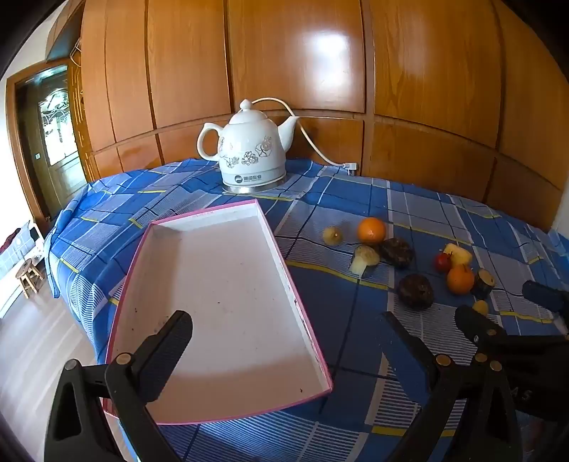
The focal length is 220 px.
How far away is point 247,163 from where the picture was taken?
408mm

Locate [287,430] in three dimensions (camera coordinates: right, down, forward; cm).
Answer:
(0.4, 13.9, 12.3)

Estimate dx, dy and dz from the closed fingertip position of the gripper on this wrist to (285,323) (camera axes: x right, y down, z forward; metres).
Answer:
(0.002, 0.037, 0.068)

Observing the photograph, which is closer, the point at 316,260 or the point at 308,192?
the point at 316,260

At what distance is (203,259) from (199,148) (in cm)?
30.9

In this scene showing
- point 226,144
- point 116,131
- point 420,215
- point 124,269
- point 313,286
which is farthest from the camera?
point 116,131

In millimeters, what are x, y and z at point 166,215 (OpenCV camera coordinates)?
(-218, -60, 366)

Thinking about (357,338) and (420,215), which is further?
(420,215)

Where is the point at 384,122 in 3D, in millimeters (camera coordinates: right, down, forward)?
(254, -313, 436)

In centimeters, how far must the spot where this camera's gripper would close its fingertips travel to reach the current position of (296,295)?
6.2

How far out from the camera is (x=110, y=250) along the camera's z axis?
30.6 centimetres

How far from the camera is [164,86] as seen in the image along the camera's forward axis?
1.768 feet

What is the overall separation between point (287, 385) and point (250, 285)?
11.9cm

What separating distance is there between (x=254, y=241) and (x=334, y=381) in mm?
210

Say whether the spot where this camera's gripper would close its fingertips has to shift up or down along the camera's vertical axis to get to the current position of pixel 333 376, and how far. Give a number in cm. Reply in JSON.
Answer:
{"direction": "down", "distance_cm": 7.1}

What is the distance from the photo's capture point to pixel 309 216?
1.161ft

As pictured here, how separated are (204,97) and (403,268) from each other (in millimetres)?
708

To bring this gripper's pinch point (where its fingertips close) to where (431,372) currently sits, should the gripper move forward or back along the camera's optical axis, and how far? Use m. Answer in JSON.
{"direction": "back", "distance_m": 0.075}

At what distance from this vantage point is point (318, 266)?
0.26 meters

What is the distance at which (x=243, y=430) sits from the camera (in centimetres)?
12.3

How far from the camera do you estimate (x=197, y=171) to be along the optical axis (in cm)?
61.5

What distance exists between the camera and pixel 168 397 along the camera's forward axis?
13.5cm

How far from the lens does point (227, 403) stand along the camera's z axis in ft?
0.45

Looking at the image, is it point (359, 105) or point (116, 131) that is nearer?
point (359, 105)

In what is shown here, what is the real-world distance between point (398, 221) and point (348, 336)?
24.8cm

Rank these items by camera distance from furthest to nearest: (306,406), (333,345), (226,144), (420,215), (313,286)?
(226,144), (420,215), (313,286), (333,345), (306,406)

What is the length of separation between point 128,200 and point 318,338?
61.8cm
